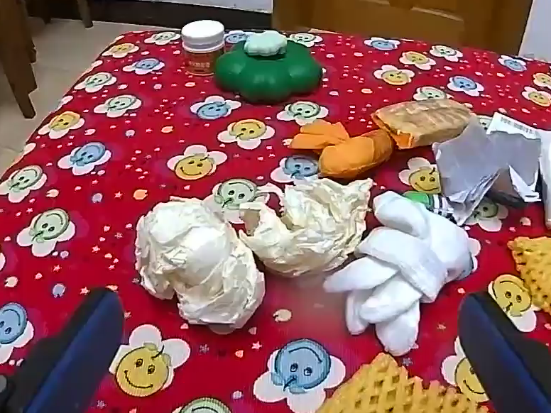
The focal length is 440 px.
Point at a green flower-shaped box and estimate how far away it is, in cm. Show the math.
Location: (264, 81)
Edge pixels: (215, 77), (321, 68)
Apparent size = sqrt((321 - 215)^2 + (77 - 68)^2) = 106 px
True size: about 9.4 cm
Distance = focal length * true size / apparent size = 440 * 9.4 / 106 = 39.0 cm
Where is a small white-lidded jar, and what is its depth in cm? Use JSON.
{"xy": [201, 40], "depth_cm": 37.8}
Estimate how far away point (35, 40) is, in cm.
181.7
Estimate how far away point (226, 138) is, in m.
0.323
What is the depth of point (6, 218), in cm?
24.7
